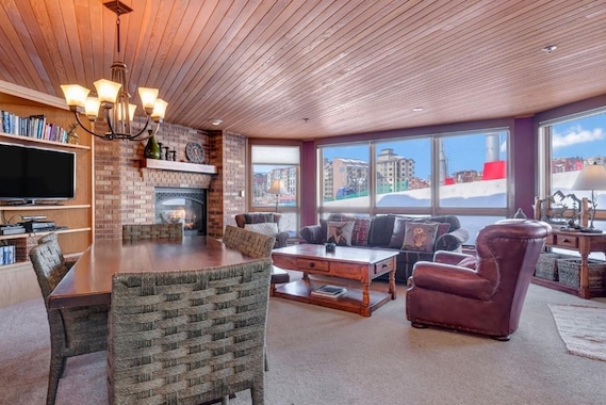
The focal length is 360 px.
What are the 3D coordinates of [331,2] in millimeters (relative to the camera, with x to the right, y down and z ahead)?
(182, -1264, 2257)

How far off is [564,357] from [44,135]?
542 centimetres

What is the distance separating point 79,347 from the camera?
1.77 m

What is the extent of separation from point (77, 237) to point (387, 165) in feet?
16.8

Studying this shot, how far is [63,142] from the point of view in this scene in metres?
4.34

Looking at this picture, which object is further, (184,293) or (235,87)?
(235,87)

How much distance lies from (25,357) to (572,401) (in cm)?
343

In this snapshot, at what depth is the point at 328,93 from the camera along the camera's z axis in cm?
420

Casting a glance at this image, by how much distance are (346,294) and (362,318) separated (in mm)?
582

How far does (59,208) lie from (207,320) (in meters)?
4.16

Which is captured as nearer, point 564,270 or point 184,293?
point 184,293

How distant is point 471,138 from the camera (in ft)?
19.5

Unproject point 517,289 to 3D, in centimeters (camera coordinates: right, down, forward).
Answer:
(160, 65, 268)

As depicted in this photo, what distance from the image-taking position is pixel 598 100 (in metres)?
4.37

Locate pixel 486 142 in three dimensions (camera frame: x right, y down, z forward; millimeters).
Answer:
(2985, -980, 5825)

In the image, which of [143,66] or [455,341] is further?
[143,66]

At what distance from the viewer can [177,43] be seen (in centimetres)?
281

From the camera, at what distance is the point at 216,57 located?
3.10m

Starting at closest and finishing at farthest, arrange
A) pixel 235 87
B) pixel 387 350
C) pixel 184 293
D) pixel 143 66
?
pixel 184 293 < pixel 387 350 < pixel 143 66 < pixel 235 87

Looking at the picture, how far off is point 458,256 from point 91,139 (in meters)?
4.72

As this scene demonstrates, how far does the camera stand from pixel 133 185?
5.24m

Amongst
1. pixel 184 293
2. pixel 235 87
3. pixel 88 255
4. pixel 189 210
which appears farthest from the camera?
pixel 189 210

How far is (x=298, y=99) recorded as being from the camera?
4.45 metres
